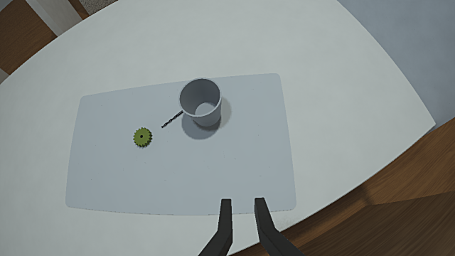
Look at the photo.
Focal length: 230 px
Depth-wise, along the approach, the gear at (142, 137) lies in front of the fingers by 32 cm.
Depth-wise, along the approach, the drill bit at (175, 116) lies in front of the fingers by 35 cm.
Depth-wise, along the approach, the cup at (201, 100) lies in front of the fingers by 36 cm.
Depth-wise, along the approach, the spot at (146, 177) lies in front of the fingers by 28 cm.
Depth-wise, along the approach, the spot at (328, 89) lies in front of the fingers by 37 cm.
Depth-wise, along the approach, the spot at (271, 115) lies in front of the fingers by 34 cm.
